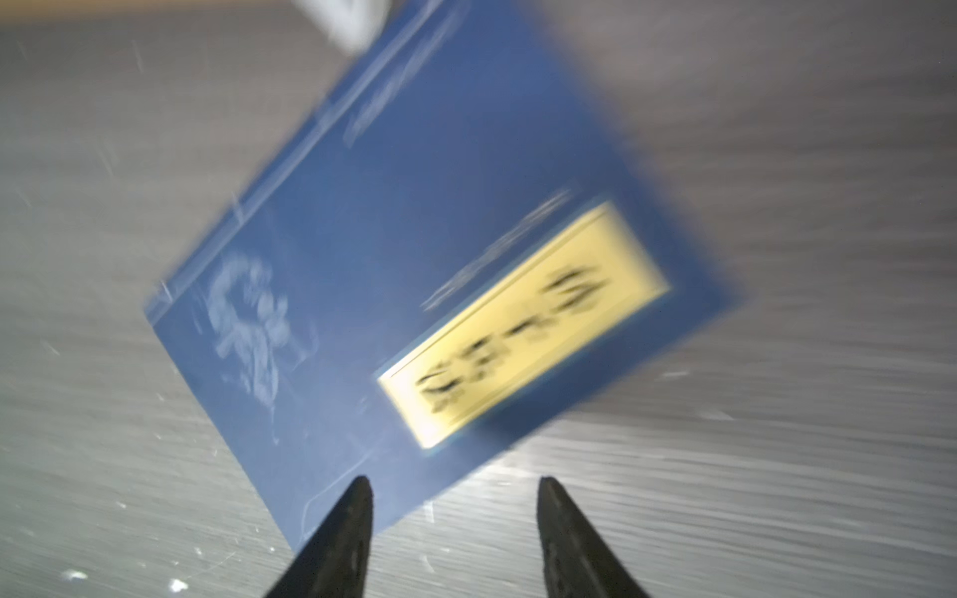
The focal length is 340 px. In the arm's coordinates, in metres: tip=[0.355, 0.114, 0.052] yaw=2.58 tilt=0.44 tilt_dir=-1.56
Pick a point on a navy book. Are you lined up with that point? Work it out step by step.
Navy book: pixel (415, 270)
Spot straight below the gripper: (467, 457)
Error right in the picture ~ -0.018 m
Error up in the picture ~ 0.058 m
Picture right, in the arm's axes = (cos(yaw), sin(yaw)) = (cos(2.58), sin(2.58)) = (-0.846, 0.533)
Picture up, in the arm's axes = (-sin(yaw), cos(yaw)) = (-0.533, -0.846)
Move = error right * picture right + error up * picture up = -0.018 * (-0.846, 0.533) + 0.058 * (-0.533, -0.846) = (-0.016, -0.059) m
Goal = tip + move = (0.355, 0.114) + (-0.016, -0.059) = (0.339, 0.055) m
Length of the move = sqrt((-0.016)**2 + (-0.059)**2) = 0.061 m
Lined up (within 0.02 m)? 0.061 >= 0.02, so no
